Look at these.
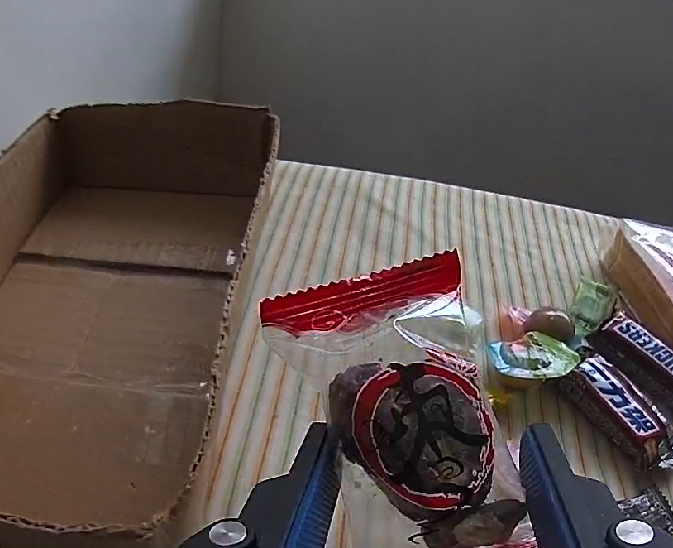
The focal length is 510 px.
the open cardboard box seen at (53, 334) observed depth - 23.6 centimetres
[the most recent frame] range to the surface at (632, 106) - 69.3 centimetres
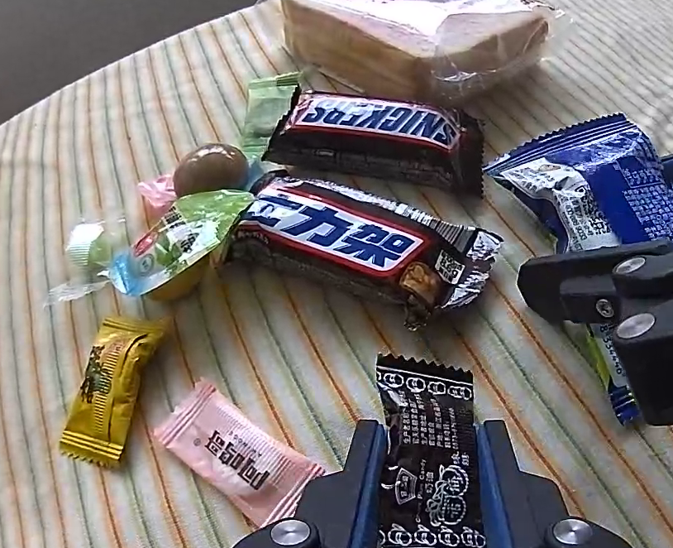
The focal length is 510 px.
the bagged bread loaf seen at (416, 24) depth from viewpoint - 17.9 centimetres
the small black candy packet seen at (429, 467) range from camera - 10.7 centimetres
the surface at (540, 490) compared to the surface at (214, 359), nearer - The surface at (540, 490)
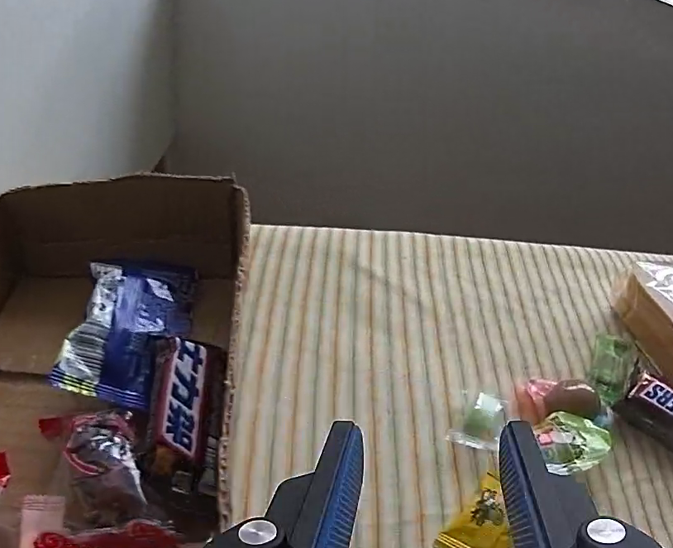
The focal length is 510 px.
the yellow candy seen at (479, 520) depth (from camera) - 18.5 centimetres
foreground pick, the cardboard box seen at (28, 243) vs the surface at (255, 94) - The cardboard box seen at (28, 243)
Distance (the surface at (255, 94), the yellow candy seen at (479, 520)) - 64.9 centimetres
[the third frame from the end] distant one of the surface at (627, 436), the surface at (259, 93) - The surface at (259, 93)
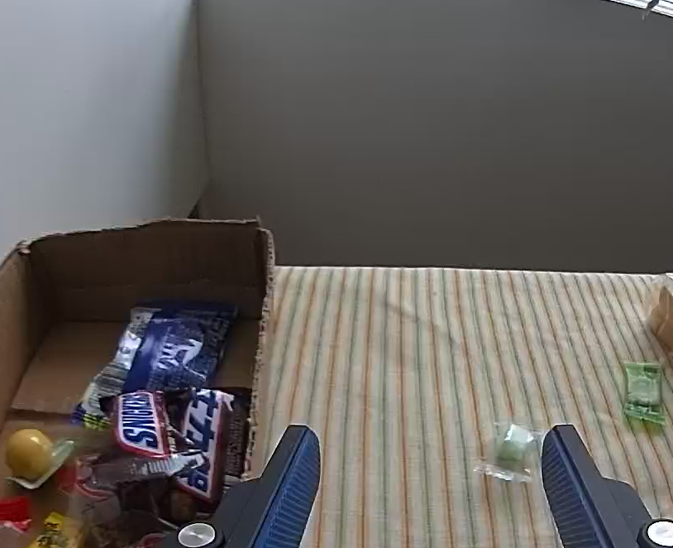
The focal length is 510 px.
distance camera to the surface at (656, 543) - 6.2 centimetres
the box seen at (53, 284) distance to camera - 29.1 centimetres
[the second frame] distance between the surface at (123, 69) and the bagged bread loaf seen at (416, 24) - 16.7 centimetres
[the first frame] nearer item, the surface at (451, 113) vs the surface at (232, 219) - The surface at (232, 219)
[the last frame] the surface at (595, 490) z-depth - 8.0 centimetres
